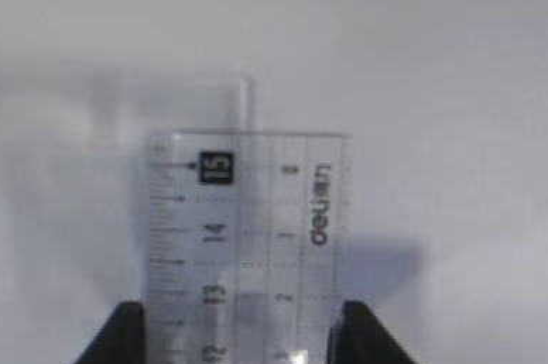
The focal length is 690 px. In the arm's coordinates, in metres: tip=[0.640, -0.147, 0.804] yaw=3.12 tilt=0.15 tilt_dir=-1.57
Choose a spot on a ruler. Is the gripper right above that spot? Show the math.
Ruler: pixel (247, 206)
Where the gripper would land: (236, 321)
Error right in the image: about 0.002 m
Error up in the image: about 0.022 m
Image right, in the arm's axes = (cos(yaw), sin(yaw)) = (cos(3.12), sin(3.12)) = (-1.000, 0.022)
Image up, in the arm's axes = (-sin(yaw), cos(yaw)) = (-0.022, -1.000)
Move = error right * image right + error up * image up = 0.002 * (-1.000, 0.022) + 0.022 * (-0.022, -1.000) = (-0.002, -0.022) m
Target = tip + move = (0.640, -0.147) + (-0.002, -0.022) = (0.638, -0.169) m
Distance to move = sqrt((-0.002)^2 + (-0.022)^2) = 0.022 m
Lined up (within 0.02 m)? 0.022 >= 0.02, so no
